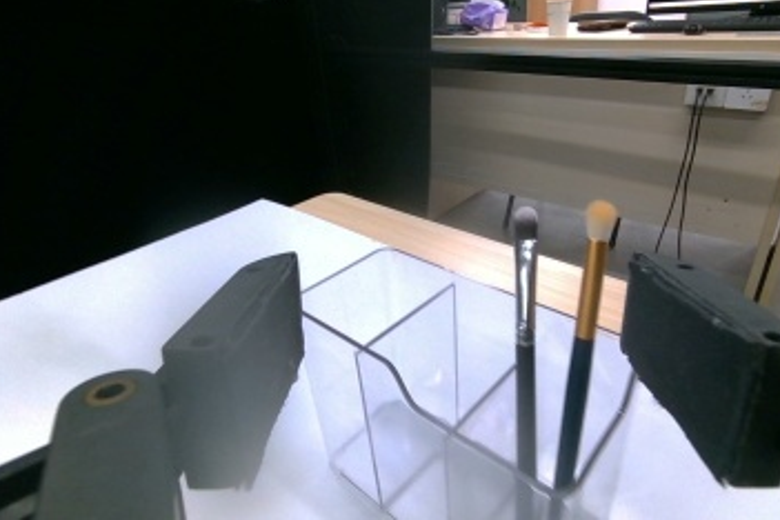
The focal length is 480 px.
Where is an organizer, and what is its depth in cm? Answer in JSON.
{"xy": [441, 401], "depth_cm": 23.2}
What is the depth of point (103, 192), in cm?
113.0
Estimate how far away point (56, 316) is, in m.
0.38
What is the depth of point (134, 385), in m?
0.06
